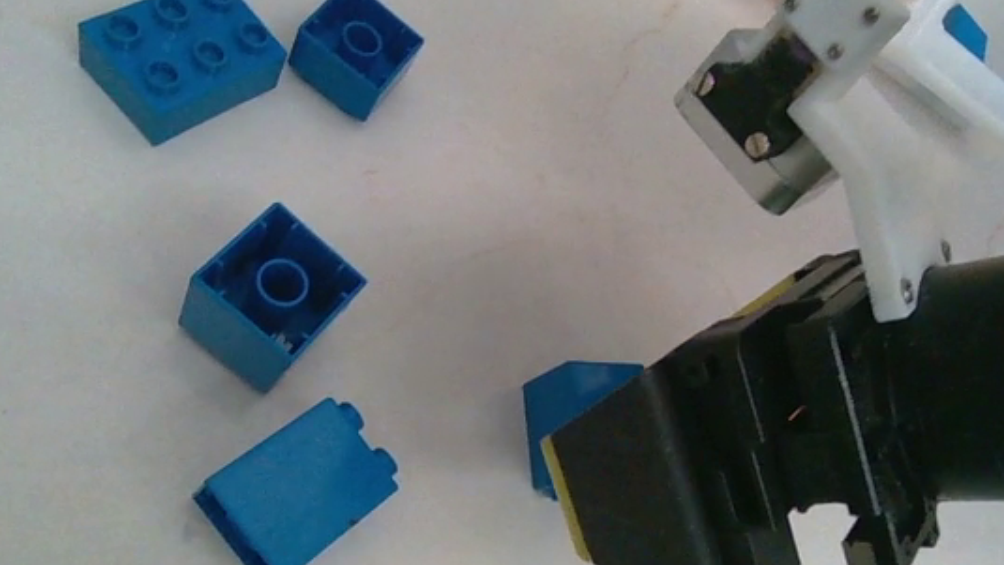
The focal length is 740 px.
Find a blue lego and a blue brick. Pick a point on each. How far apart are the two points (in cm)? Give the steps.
Blue lego: at (181, 55), depth ≈ 21.5 cm
Blue brick: at (263, 299), depth ≈ 18.7 cm
Gap across the image ≈ 8.2 cm
Depth gap = 21.5 - 18.7 = 2.8 cm
Straight-line distance = √(gap across the image² + depth gap²) = √(8.2² + 2.8²) = 8.7 cm
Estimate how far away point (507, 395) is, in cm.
26.2
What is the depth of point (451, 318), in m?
0.26
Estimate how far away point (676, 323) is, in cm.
31.3
